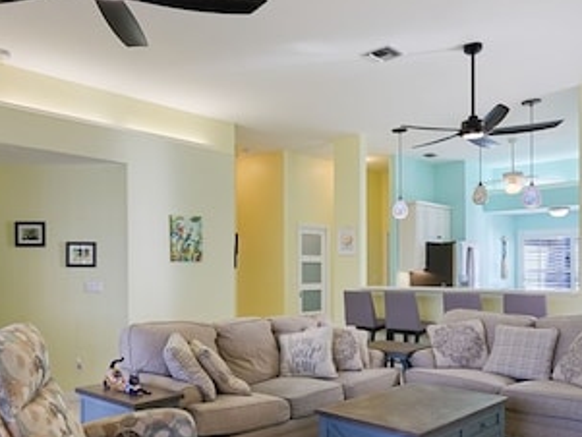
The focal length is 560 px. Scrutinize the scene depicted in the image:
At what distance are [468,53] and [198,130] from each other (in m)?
3.19

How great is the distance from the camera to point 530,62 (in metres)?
5.36

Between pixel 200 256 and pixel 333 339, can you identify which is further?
pixel 200 256

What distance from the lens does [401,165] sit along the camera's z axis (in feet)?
32.1

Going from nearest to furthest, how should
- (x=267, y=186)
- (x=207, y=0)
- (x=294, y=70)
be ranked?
(x=207, y=0) < (x=294, y=70) < (x=267, y=186)

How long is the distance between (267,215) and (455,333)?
4.55 metres

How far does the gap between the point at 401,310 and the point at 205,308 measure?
2.27 metres

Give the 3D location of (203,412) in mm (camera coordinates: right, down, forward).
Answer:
(-526, 1165, 3183)

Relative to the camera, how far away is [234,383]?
11.8 ft

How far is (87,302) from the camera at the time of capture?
224 inches

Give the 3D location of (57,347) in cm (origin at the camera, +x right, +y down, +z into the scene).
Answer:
(-247, 135, 554)

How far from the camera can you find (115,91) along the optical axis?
5.88m

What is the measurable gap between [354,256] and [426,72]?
298 centimetres

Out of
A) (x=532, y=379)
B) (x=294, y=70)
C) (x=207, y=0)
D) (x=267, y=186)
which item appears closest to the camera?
(x=207, y=0)

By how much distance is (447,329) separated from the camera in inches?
191

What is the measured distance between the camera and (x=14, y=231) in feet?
18.1

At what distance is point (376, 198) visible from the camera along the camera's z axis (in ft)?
34.6

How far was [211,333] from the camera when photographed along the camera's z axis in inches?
158

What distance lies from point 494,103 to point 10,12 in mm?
4947

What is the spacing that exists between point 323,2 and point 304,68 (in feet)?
4.10

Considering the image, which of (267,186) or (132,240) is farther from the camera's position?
(267,186)

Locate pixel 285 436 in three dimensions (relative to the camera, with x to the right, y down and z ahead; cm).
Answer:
(-5, 147, 362)
